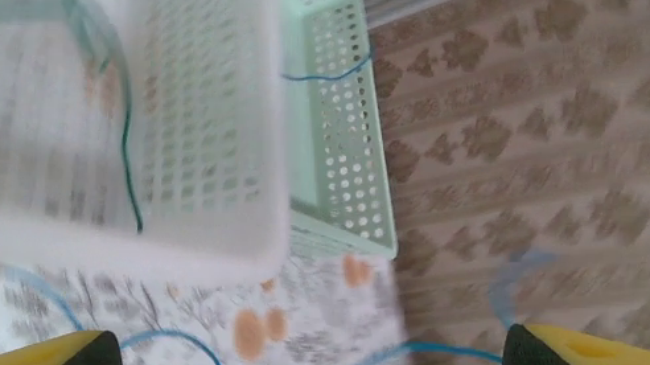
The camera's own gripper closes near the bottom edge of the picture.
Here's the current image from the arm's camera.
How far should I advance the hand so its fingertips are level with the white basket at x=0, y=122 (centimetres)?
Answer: 17.3 centimetres.
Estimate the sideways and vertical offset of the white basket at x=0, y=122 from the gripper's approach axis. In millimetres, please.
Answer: 157 millimetres to the left, 24 millimetres down.
